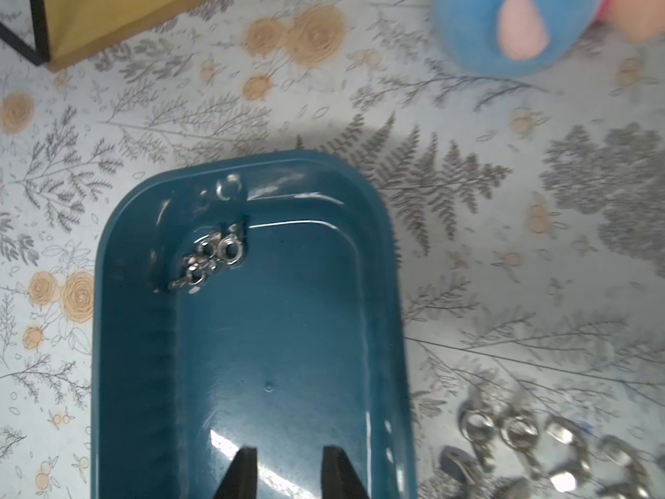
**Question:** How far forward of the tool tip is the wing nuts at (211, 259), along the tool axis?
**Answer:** 0.15 m

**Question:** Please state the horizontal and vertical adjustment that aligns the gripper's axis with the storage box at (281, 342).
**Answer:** left 0.01 m, down 0.04 m

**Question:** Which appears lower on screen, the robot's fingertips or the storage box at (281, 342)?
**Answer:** the robot's fingertips

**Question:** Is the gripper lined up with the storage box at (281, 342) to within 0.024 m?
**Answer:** no

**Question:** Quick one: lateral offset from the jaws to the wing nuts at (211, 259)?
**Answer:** left 0.06 m

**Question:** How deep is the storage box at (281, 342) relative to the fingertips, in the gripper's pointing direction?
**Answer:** 0.12 m

